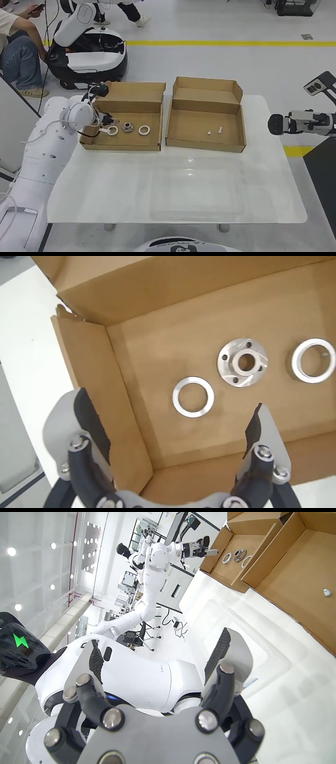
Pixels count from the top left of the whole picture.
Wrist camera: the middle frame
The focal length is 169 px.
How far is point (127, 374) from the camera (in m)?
0.216
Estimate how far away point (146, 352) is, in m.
0.209
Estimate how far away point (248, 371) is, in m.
0.179
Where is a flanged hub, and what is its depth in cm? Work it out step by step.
Pixel: (230, 375)
Edge pixels: (226, 382), (258, 342)
Size in pixels = √((258 − 226)² + (382 − 342)²) = 51 px
Real size ≈ 5.6 cm
Depth = focal length × real size / size in pixels = 169 × 5.6 / 51 = 18.6 cm
